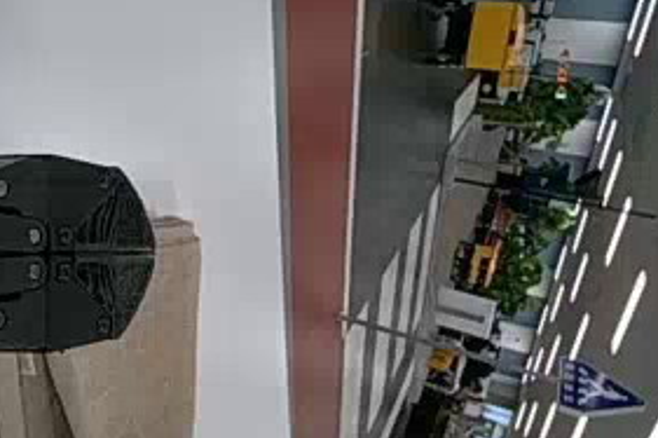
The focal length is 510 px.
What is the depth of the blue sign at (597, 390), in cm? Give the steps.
Physical size ≈ 48.0 cm
Edges: (558, 386), (637, 394)
Size in the image = √((637 − 558)² + (394 − 386)²) = 79 px
Distance from the camera = focal length × physical size / size in the image = 510 × 48.0 / 79 = 309.9 cm
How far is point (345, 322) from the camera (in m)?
3.990
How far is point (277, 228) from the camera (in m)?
0.594
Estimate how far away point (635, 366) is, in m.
5.789
